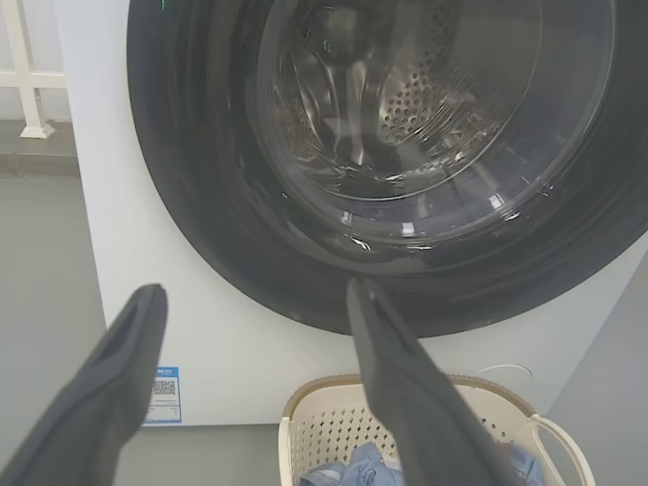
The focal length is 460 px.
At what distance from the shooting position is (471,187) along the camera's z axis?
1.597 feet

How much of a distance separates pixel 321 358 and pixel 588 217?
0.308 meters

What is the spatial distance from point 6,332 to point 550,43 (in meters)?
0.828

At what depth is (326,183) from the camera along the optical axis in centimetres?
45.7

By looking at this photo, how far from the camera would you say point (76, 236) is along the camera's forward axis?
940 mm

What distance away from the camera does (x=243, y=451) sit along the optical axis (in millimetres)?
586

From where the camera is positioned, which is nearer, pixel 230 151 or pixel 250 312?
pixel 230 151

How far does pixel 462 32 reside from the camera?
0.411 meters

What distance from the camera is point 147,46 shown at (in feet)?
1.024

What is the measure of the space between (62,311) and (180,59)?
606mm

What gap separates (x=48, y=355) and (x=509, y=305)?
0.647 metres

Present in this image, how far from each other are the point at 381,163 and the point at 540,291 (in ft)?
0.656

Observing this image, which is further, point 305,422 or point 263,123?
point 305,422

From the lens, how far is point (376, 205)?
485 millimetres

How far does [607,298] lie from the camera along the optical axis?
0.571 meters

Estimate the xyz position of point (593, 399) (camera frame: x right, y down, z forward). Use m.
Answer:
(0.421, 0.247, 0.762)

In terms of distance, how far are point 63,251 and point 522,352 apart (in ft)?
2.763

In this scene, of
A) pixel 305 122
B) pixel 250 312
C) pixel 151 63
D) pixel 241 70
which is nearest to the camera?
pixel 151 63

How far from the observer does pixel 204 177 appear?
1.238 feet

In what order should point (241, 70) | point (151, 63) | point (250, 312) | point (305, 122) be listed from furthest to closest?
point (250, 312), point (305, 122), point (241, 70), point (151, 63)

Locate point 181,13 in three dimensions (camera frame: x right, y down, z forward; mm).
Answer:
(-98, -159, 308)

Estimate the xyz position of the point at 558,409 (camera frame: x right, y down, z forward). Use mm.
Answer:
(353, 254, 732)

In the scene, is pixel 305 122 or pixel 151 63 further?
pixel 305 122
